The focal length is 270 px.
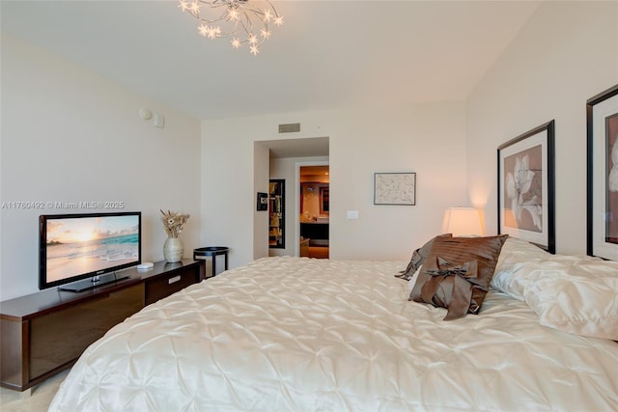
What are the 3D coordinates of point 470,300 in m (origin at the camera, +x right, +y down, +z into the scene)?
(0.72, 0.42, 1.18)

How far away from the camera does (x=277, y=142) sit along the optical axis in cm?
407

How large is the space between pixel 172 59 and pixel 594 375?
10.5 feet

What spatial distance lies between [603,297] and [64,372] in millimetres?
3157

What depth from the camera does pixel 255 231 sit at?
13.4ft

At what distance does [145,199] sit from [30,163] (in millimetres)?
1117

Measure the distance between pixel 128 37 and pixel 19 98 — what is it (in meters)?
0.99

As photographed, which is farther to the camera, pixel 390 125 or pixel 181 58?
pixel 390 125

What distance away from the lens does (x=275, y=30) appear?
2.00 m

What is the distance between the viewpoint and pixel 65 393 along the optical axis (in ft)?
3.22

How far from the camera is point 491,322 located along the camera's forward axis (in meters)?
1.06

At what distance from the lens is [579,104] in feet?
4.56

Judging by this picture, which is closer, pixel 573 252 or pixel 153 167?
pixel 573 252

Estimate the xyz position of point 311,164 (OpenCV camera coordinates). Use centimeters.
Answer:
(5, -84, 539)

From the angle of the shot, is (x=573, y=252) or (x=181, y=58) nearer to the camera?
(x=573, y=252)

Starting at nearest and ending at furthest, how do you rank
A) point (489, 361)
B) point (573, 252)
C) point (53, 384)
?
point (489, 361)
point (573, 252)
point (53, 384)

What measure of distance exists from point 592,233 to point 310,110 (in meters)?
3.13

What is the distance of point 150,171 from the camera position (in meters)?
3.29

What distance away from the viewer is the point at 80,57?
2.39 m

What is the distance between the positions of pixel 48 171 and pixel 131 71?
119 centimetres

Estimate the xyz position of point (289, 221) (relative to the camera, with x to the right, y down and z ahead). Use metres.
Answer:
(-0.42, 0.32, 5.61)

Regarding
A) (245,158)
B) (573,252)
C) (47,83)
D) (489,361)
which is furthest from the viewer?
(245,158)

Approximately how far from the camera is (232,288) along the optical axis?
1599 millimetres
